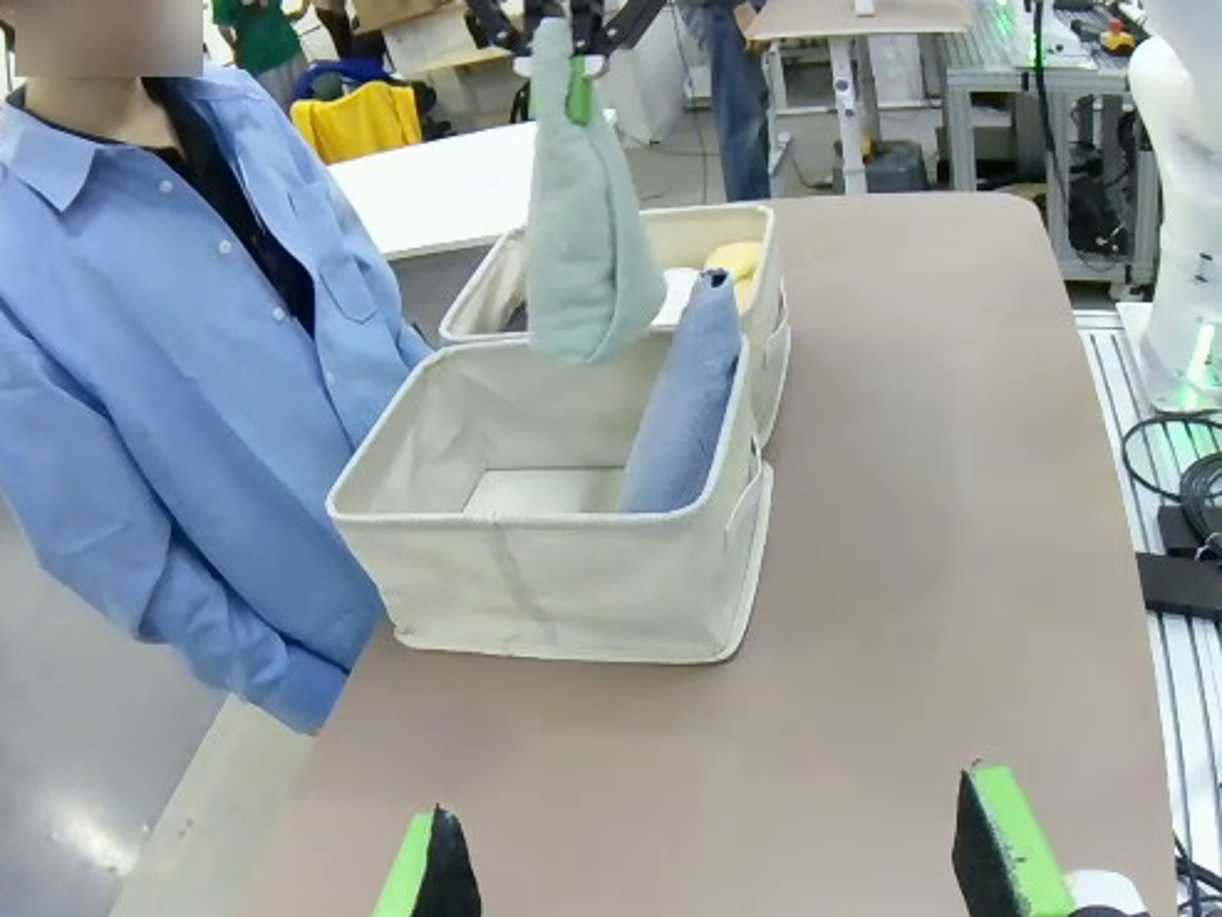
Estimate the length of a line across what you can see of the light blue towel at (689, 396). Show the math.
Actual size ≈ 5.4 cm
Endpoints: (655, 385), (726, 409)
Size in the image = √((726 - 655)² + (409 - 385)²) = 75 px
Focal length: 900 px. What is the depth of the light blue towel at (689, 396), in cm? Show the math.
Depth = focal length × actual size / size in the image = 900 × 5.4 / 75 = 64.8 cm
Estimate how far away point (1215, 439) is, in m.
0.856
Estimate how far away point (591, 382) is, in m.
0.739
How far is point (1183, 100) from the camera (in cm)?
70.1
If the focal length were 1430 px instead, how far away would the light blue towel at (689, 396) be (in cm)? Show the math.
Depth = focal length × actual size / size in the image = 1430 × 5.4 / 75 = 103.0 cm
